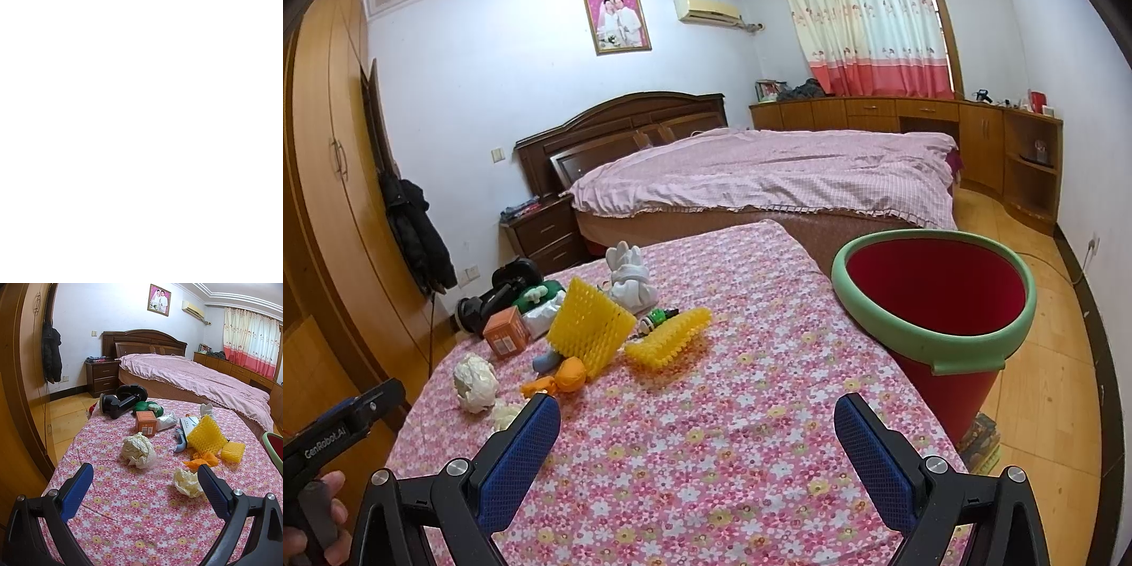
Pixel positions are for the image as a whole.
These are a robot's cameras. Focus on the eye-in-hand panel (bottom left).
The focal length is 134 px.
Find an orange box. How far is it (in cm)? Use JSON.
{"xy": [146, 423], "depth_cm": 30.4}
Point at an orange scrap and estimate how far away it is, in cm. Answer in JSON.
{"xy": [202, 460], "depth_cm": 22.8}
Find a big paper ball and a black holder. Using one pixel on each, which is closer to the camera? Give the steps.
Big paper ball: at (139, 449), depth ≈ 23.6 cm
Black holder: at (110, 404), depth ≈ 35.6 cm
Comparison: 23.6 < 35.6
Answer: big paper ball
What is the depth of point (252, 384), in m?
2.24
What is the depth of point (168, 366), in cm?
169.1
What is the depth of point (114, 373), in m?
1.77
